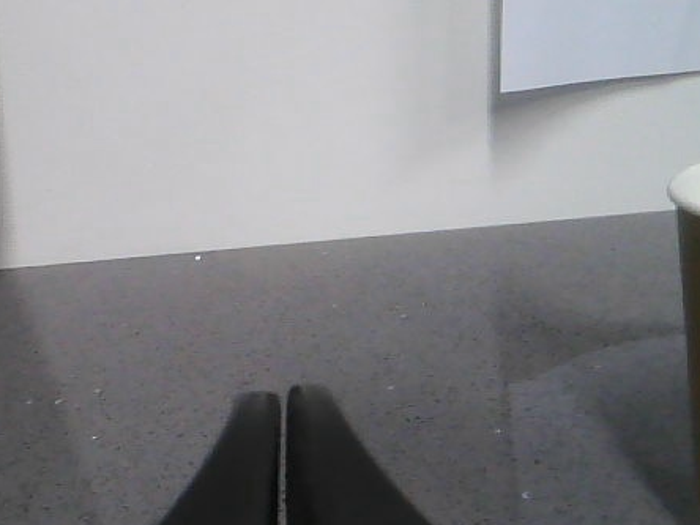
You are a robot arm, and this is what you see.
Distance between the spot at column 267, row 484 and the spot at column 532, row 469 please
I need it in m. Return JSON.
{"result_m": 0.273}
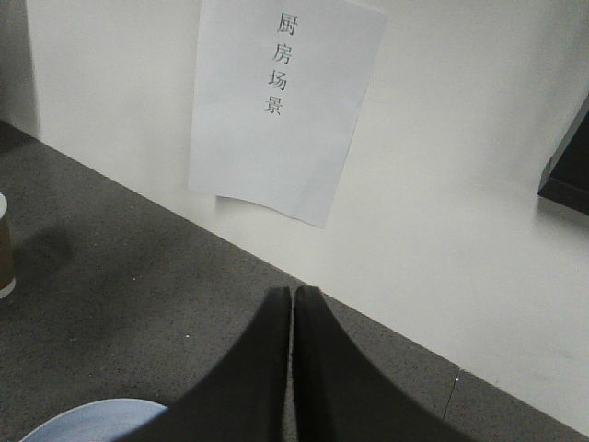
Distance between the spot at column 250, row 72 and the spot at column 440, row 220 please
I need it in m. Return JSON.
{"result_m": 0.288}
